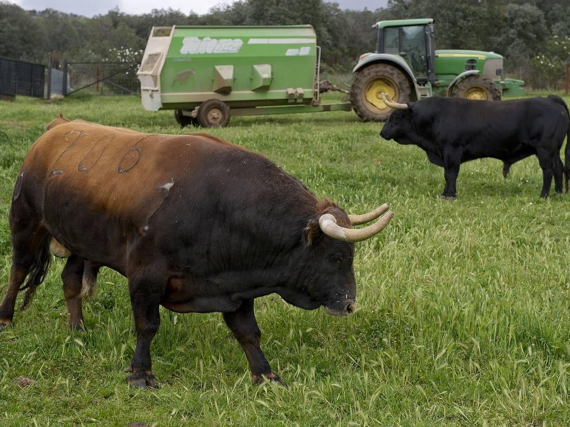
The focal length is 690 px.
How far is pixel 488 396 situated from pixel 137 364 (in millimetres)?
2231

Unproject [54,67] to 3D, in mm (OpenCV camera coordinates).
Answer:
(-9598, -6080, 28935)

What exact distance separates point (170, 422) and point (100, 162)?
6.27ft

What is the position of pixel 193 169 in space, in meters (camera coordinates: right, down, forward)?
(-0.59, -0.29, 4.51)

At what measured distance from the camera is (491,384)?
428cm

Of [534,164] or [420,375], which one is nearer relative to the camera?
[420,375]

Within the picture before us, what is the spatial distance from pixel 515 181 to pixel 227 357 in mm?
7676

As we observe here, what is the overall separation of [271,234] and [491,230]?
449 centimetres

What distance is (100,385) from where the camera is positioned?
14.8ft

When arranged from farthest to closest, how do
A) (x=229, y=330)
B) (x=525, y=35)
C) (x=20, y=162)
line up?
(x=525, y=35) → (x=20, y=162) → (x=229, y=330)

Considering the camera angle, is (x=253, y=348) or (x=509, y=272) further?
(x=509, y=272)

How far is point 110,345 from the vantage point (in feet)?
16.6

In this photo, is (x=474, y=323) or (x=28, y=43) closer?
(x=474, y=323)

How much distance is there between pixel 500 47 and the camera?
43199 millimetres

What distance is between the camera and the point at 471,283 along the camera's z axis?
6068mm

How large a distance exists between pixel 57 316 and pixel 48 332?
1.51 feet

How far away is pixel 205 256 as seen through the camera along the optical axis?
14.3 ft

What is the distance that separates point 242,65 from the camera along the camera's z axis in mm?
17632

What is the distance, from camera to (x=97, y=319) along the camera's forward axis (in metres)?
5.67

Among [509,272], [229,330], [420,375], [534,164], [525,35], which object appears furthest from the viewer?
[525,35]

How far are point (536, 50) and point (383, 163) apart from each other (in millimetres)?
36099

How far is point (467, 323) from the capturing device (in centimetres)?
508

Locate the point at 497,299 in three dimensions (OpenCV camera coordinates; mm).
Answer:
(1692, 688, 5525)
